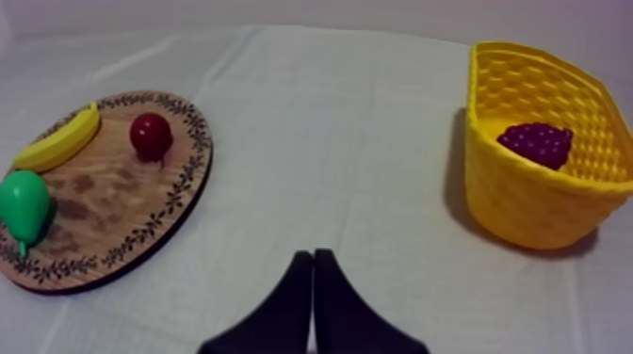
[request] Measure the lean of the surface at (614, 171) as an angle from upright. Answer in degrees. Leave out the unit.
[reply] 14
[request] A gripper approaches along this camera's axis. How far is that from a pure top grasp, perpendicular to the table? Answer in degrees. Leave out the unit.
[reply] 43
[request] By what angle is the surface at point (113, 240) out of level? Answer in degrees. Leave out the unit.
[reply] 7
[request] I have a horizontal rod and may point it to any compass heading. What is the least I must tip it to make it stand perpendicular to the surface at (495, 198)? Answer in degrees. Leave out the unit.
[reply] 10
